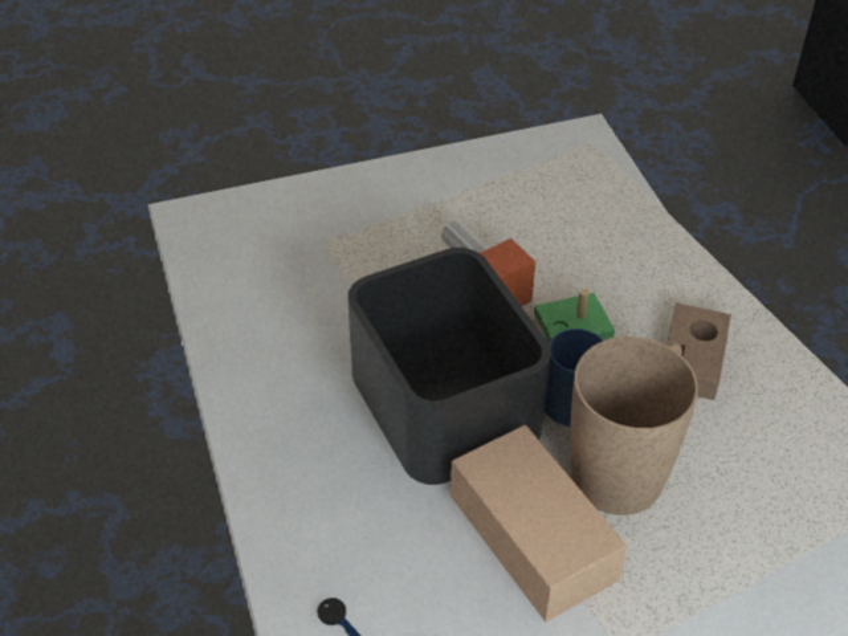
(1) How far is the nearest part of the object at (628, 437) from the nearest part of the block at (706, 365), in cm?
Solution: ~3.5 cm
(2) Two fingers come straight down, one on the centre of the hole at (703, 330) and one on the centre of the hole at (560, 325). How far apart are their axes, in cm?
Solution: ~13.0 cm
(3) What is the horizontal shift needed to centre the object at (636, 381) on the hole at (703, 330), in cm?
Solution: ~17.3 cm
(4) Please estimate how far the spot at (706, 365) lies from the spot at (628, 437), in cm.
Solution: ~20.2 cm
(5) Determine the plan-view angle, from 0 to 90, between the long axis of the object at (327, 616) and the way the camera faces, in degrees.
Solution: ~32 degrees
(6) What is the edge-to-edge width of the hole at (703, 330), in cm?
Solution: ~2.6 cm
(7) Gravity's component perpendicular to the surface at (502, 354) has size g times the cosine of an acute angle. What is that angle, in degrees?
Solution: ~90 degrees
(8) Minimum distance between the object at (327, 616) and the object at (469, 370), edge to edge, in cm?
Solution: ~12.9 cm
